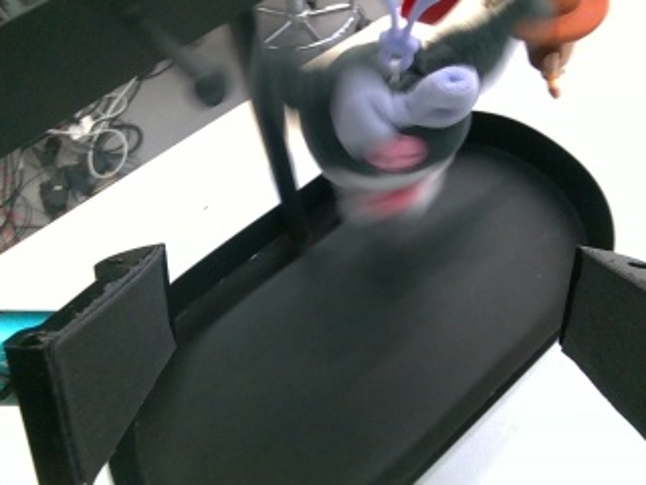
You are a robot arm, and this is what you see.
**Question:** Which is more close to camera, the plush toy located at (394, 130) or the black tray located at (499, 263)?
**Answer:** The plush toy.

**Question:** Of point (319, 277) and point (1, 225), which lies nearer to the camera?
**Answer:** Point (319, 277).

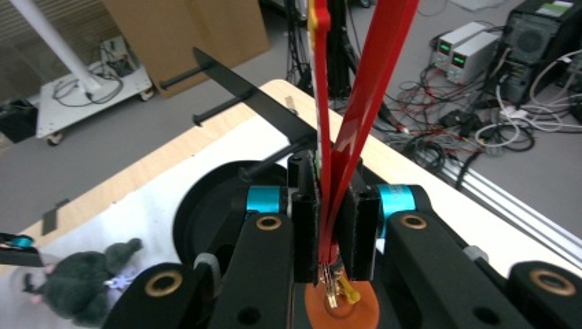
**Question:** Which is more close to camera, point (468, 50) or point (105, 300)?
**Answer:** Point (105, 300).

**Question:** Of point (393, 169) and point (347, 61), which lies nearer to the camera?
**Answer:** Point (393, 169).

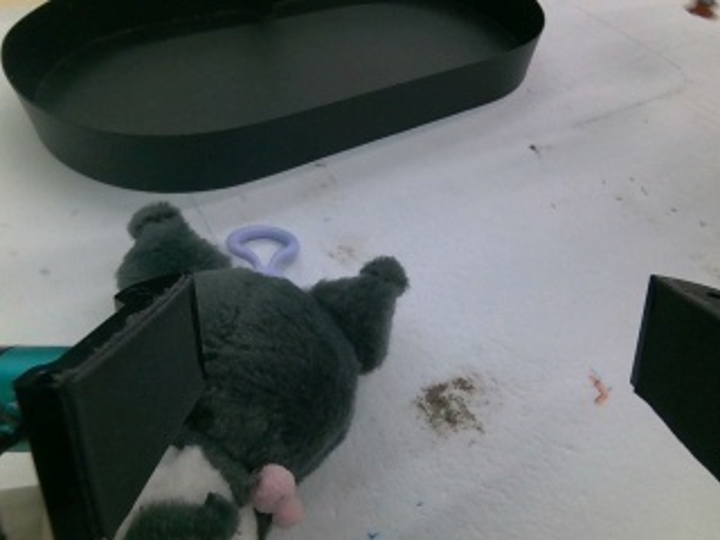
**Question:** Which is more close to camera, the grey plush toy located at (268, 372) or the tray located at (228, 158)?
**Answer:** The grey plush toy.

**Question:** Of point (457, 469) and point (163, 43), which lies nearer to the camera?
**Answer:** Point (457, 469).

